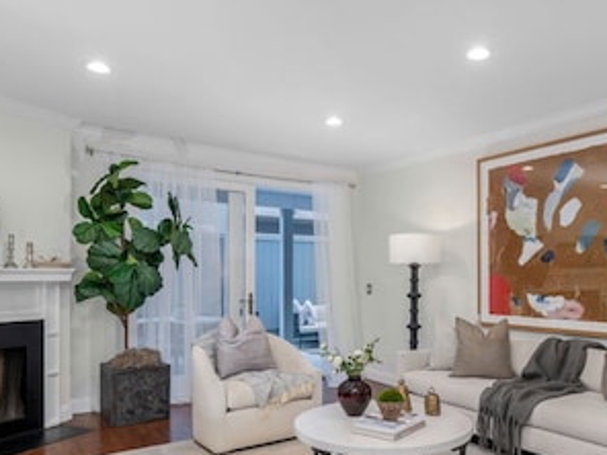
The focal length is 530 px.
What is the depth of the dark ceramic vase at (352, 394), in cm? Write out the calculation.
Edge pixels: (354, 376), (354, 417)
Actual span ≈ 24.3 cm
Span in pixels = 417 - 376 = 41 px
Distance = focal length × actual span / span in pixels = 530 × 24.3 / 41 = 314.1 cm
